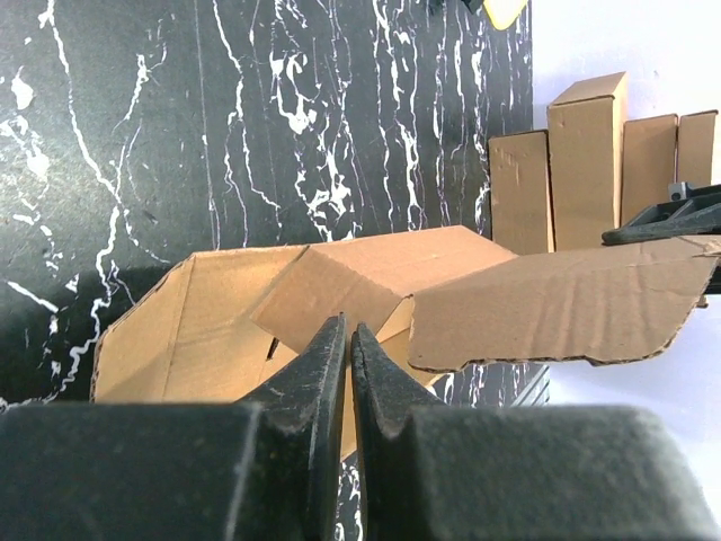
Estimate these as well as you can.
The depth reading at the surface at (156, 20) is 0.177 m.
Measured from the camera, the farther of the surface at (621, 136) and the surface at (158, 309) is the surface at (621, 136).
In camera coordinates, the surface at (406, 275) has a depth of 0.179 m.
